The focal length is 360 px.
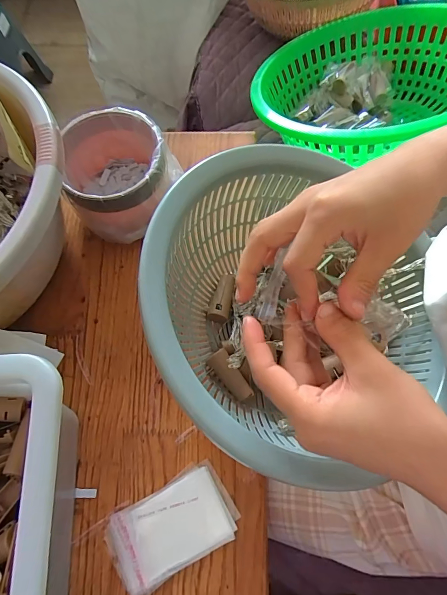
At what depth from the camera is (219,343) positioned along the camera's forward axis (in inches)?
14.00

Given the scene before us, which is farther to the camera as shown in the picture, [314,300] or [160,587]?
[160,587]

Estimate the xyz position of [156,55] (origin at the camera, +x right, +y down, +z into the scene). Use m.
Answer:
(-0.142, -0.515, 0.756)

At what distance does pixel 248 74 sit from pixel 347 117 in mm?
237

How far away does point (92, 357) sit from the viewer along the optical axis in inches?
14.88

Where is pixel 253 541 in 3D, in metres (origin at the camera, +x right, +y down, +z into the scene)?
(0.027, 0.219, 0.319)

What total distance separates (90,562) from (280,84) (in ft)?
2.14

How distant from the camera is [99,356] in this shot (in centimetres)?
37.8

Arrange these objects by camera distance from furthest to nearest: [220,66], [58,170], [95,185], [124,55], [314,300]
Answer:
[124,55] > [220,66] > [95,185] > [58,170] > [314,300]

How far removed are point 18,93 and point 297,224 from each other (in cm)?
31.9

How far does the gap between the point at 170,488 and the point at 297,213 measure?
274 mm

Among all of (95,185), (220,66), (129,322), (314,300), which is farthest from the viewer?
(220,66)

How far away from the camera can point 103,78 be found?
34.56 inches

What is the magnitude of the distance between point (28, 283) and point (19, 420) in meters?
0.14

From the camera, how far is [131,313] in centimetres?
39.6

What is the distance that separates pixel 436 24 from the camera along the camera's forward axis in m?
0.51

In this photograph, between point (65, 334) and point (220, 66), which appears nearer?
point (65, 334)

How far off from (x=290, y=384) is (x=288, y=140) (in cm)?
36.3

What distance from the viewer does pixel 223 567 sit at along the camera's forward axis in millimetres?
311

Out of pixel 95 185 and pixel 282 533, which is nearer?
pixel 282 533

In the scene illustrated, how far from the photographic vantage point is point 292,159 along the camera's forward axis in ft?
1.11

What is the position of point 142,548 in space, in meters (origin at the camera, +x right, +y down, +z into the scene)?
(-0.071, 0.221, 0.313)

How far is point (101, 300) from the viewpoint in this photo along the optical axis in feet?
1.32
